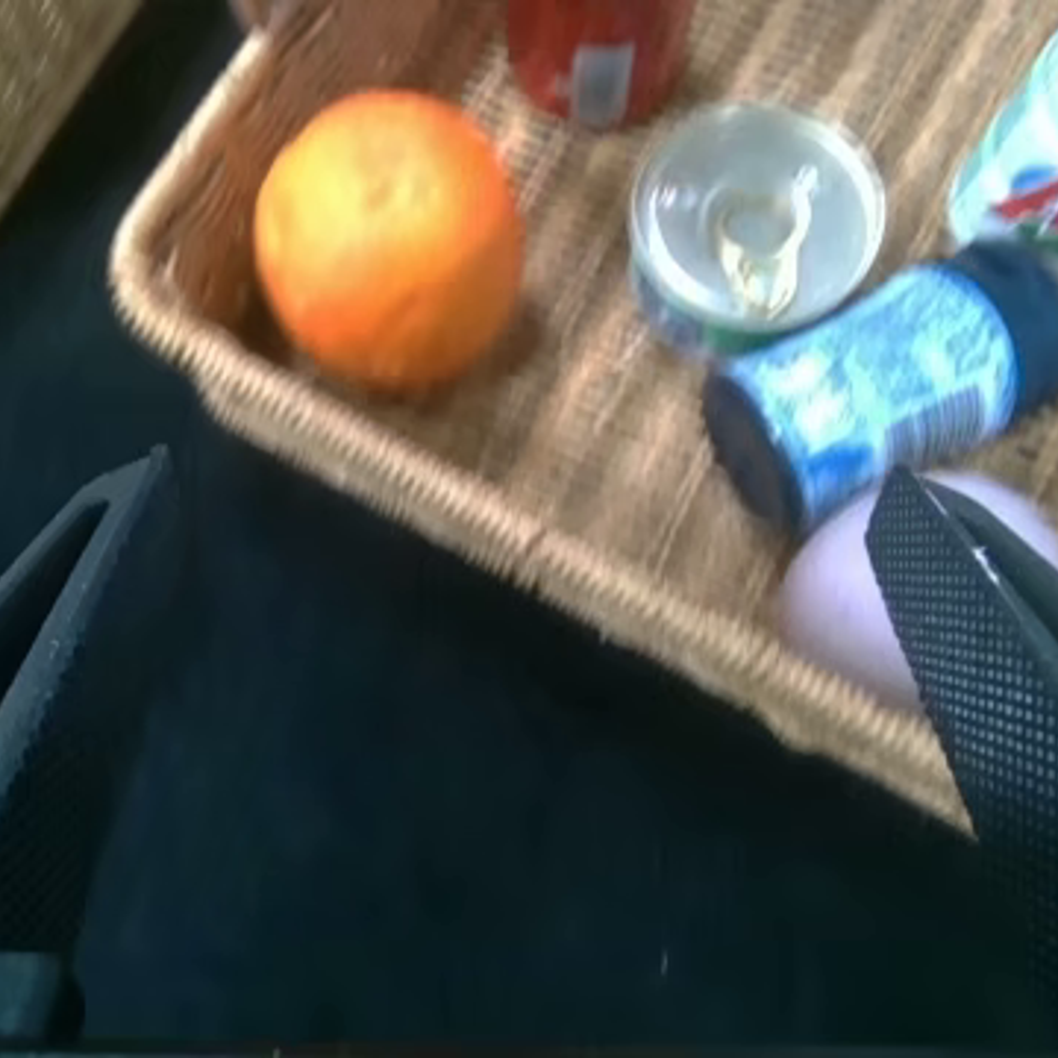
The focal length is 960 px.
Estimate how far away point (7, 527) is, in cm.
30.0
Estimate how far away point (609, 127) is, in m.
0.30
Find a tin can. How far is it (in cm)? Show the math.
Position in the image: (595, 48)
Opposite edges: (512, 64), (683, 64)
Size in pixels = 683 - 512 = 171 px
Real size: about 5.0 cm
Depth = focal length * real size / size in pixels = 960 * 5.0 / 171 = 28.1 cm
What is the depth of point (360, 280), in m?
0.23
